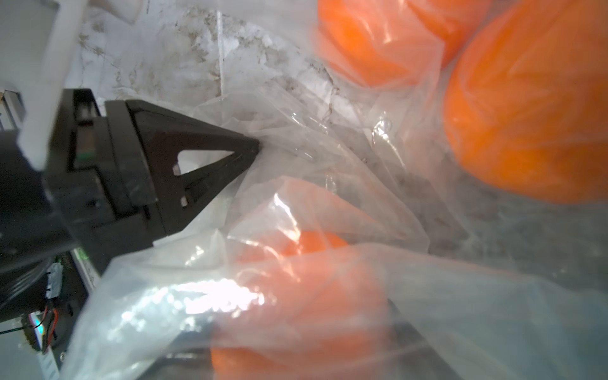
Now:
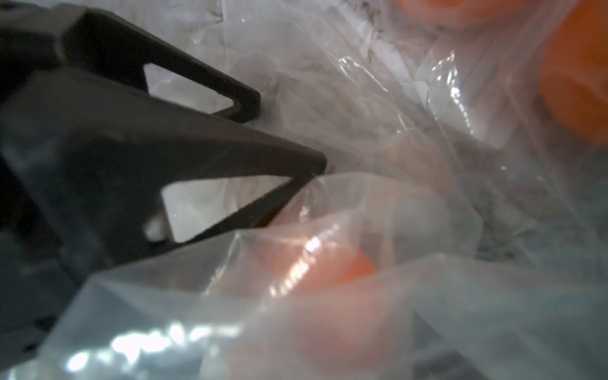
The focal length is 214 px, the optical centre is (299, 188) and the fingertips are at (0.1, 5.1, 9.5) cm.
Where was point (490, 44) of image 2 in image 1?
[411, 103]
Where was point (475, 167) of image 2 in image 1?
[411, 194]
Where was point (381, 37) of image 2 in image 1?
[338, 93]
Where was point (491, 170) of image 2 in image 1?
[422, 196]
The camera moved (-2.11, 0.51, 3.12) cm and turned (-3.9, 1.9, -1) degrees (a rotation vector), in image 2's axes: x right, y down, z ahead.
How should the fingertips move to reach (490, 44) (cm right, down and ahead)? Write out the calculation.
Match in image 1: (411, 103)
Lens distortion: small
With the camera's turn undone = (411, 103) rotated by (3.9, -1.9, 1) degrees = (407, 89)
Parallax in x = 407 − 490 = -83 px
Pixels from centre = 407 − 299 = 108 px
Depth = (focal length × move right − pixels from centre × move ahead) / parallax = (214 × (-2.11) − 108 × 3.12) / (-83) = (-451.54 − 336.96) / (-83) = -788.5 / (-83) = 9.5 cm
Right of the camera ≈ 8.5 cm
Down from the camera ≈ -6.0 cm
Offset = (right, down, depth) − fingertips = (8.5, -6.0, 9.5) − (0.1, 5.1, 9.5) = (8.4, -11.1, 0.0) cm
Would closing now pinch that exact spot? no
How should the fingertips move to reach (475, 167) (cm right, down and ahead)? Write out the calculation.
Match in image 1: (411, 194)
Lens distortion: small
With the camera's turn undone = (411, 194) rotated by (3.9, -1.9, 1) degrees = (402, 181)
Parallax in x = 402 − 475 = -73 px
Pixels from centre = 402 − 299 = 103 px
Depth = (focal length × move right − pixels from centre × move ahead) / parallax = (214 × (-2.11) − 103 × 3.12) / (-73) = (-451.54 − 321.36) / (-73) = -772.9 / (-73) = 10.6 cm
Right of the camera = (x − centre x) × depth / focal length = (475 − 299) × 10.6 / 214 = 8.7 cm
Down from the camera = (y − centre y) × depth / focal length = (167 − 188) × 10.6 / 214 = -1.0 cm
Offset = (right, down, depth) − fingertips = (8.7, -1.0, 10.6) − (0.1, 5.1, 9.5) = (8.6, -6.1, 1.1) cm
Would closing now pinch that exact spot? no
